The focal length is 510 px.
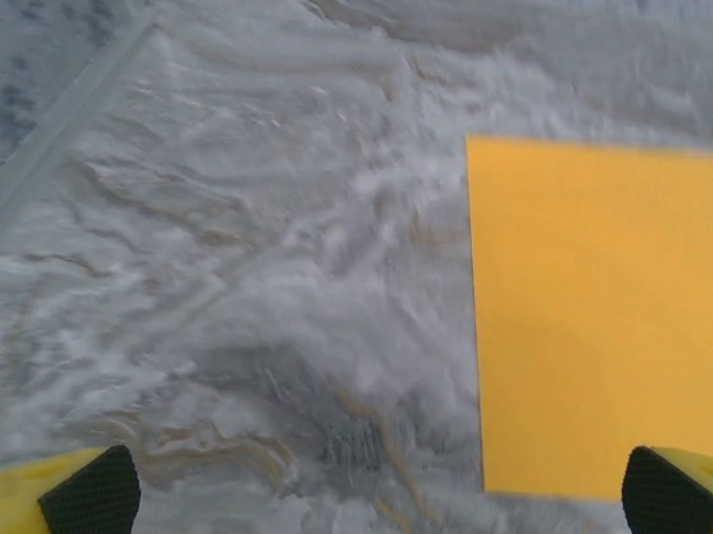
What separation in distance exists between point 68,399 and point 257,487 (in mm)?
84

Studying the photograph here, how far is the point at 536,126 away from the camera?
29.5 cm

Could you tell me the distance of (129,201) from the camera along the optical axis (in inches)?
10.24

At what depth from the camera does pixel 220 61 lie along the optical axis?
330 millimetres

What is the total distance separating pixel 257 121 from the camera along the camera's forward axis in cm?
29.6

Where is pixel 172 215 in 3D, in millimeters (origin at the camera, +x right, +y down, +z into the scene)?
(-90, -25, 255)

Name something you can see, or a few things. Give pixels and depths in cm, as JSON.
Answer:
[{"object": "paper", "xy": [627, 310], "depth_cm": 22.3}]

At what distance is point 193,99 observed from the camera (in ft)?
1.009

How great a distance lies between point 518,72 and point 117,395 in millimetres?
291

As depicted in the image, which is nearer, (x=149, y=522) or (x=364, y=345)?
(x=149, y=522)

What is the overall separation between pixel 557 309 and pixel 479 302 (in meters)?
0.035

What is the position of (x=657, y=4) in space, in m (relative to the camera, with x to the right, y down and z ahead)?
(0.225, -0.196, 0.377)

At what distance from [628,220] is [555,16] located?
0.193 m

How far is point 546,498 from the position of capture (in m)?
0.177

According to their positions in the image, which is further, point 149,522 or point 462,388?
point 462,388

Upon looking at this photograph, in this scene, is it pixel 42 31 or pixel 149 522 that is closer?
pixel 149 522

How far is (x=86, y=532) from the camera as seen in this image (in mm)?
78

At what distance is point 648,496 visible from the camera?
0.082m
